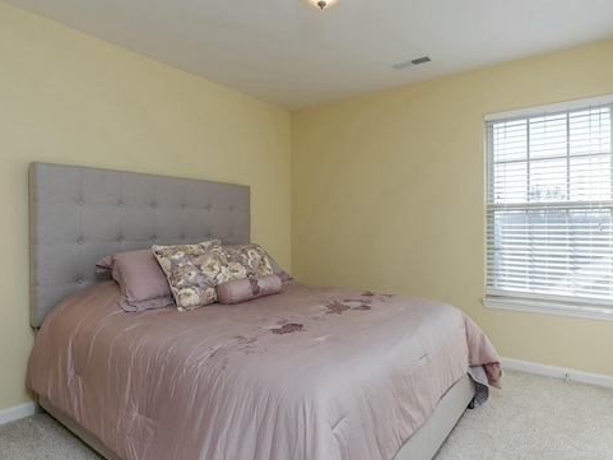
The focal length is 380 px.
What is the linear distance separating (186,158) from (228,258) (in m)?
1.15

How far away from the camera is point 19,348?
8.11 feet

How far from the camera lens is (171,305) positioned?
2332mm

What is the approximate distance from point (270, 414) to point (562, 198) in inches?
103

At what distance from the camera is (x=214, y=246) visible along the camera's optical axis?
2683 millimetres

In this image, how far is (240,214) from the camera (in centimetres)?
359

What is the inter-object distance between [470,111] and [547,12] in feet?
3.06

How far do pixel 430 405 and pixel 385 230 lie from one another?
205cm

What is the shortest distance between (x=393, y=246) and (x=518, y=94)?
1612mm

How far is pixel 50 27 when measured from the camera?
101 inches

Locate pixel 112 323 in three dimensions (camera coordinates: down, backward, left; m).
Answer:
(0.47, -2.02, 0.96)

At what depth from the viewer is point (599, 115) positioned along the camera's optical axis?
2522 millimetres

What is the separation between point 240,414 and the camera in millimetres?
1270

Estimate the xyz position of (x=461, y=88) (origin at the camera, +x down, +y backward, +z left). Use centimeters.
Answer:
(-118, -308, -130)

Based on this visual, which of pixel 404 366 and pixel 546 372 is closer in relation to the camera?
pixel 404 366

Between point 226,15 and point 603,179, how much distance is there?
274cm

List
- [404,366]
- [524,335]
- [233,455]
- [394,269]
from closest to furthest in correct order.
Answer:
[233,455] < [404,366] < [524,335] < [394,269]

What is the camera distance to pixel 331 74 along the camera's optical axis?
10.5ft

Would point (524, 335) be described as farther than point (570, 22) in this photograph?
Yes

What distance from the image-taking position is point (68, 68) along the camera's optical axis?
2.63m

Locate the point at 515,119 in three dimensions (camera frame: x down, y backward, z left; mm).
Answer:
(-870, -2862, -1645)

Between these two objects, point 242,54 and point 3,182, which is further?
point 242,54

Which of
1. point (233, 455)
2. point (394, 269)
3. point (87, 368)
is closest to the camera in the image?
point (233, 455)
